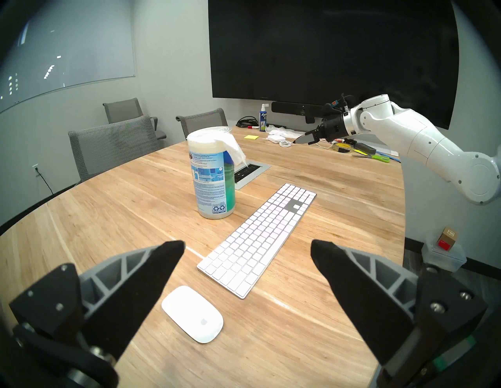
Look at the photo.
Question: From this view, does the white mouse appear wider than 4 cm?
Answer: Yes.

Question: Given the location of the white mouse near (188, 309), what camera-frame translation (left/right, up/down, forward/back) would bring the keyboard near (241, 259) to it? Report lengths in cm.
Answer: 8.0 cm to the left; 5.0 cm down; 10.0 cm back.

